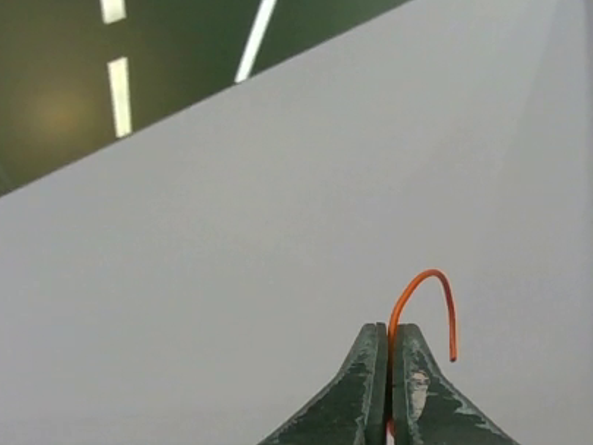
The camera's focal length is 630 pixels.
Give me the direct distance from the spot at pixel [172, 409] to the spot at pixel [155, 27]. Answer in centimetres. Approximately 261.0 centimetres.
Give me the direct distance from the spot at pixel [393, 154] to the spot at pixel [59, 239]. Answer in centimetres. Approximately 37.9 centimetres.
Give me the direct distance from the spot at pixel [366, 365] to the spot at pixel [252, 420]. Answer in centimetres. Approximately 60.1 centimetres.
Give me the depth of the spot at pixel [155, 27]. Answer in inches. Approximately 118.3 inches.
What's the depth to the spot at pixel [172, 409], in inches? Approximately 26.4 inches.
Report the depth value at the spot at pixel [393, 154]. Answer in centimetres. Approximately 77.3 centimetres.
